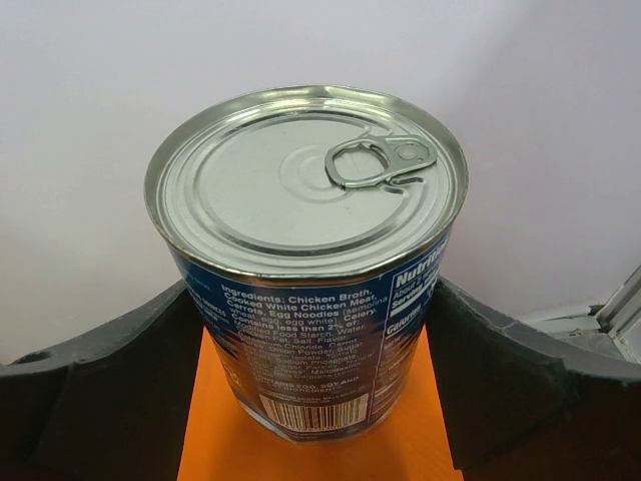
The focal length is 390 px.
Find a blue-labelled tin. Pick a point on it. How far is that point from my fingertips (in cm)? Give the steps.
Where the fingertips would meet: at (315, 286), depth ≈ 14.9 cm
Blue-labelled tin: at (303, 204), depth ≈ 9.5 cm
Ahead = object depth - fingertip depth = 9.5 - 14.9 = -5.4 cm
Right of the fingertips ≈ -0.2 cm
Down from the fingertips ≈ -2.6 cm
Straight-line distance = √(ahead² + right² + down²) = √((-5.4)² + (-0.2)² + (-2.6)²) = 6.0 cm
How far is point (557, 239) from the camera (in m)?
0.438
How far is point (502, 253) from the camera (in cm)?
44.6
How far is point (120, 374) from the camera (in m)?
0.081
